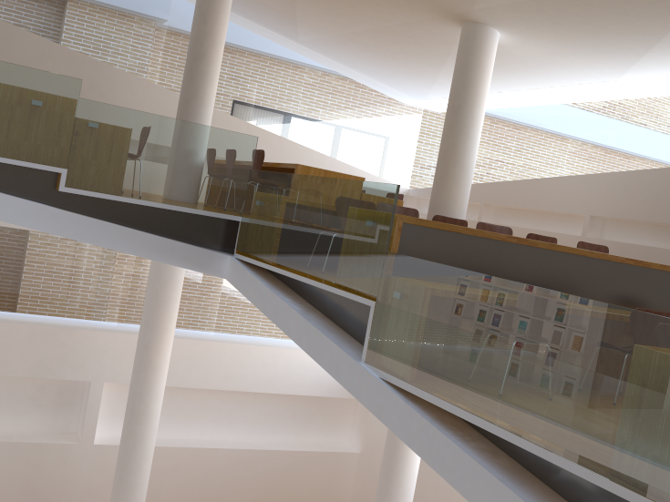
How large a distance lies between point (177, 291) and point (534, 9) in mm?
5376

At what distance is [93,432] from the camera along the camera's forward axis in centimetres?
1178

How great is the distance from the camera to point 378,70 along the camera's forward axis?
12.4 metres

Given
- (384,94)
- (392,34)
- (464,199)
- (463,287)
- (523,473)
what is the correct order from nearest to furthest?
(523,473), (463,287), (464,199), (392,34), (384,94)

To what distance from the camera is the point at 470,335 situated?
14.8 ft

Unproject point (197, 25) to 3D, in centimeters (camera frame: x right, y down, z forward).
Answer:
(-167, -275, 994)

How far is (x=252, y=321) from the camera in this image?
12818 mm

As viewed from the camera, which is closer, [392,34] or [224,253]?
[224,253]

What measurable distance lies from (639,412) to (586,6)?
16.2 ft

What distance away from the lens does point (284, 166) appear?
8.33 m

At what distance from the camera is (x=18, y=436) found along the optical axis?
11597 millimetres

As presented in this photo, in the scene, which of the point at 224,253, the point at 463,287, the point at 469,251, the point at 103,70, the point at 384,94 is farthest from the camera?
the point at 384,94

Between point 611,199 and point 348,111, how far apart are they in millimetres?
5208

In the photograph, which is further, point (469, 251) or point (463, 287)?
point (469, 251)

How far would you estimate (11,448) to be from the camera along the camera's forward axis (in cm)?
1135

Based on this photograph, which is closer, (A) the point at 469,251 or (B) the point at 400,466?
(A) the point at 469,251

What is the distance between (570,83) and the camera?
993 centimetres

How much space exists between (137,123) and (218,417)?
6.93 m

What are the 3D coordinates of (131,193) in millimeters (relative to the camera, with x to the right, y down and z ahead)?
(-1784, -505, 7210)

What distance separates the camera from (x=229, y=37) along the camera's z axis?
12148 mm

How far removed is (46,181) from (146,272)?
4.98m

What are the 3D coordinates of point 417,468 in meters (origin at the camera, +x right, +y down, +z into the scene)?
(0.93, 2.46, 9.08)

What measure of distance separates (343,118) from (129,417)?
18.9 ft
